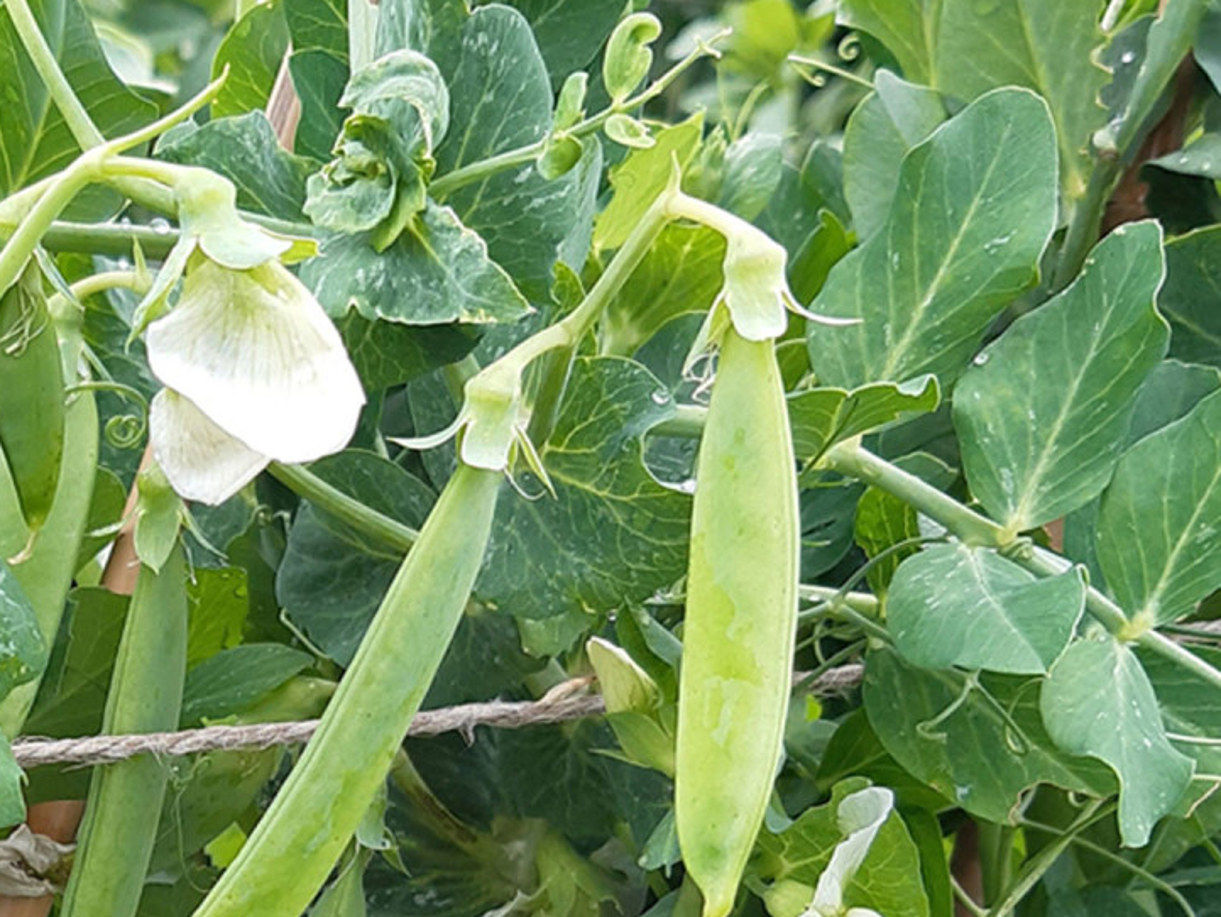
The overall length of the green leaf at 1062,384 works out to 0.05 m.
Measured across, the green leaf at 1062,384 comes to 0.02 m.
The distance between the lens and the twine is 0.36 m.
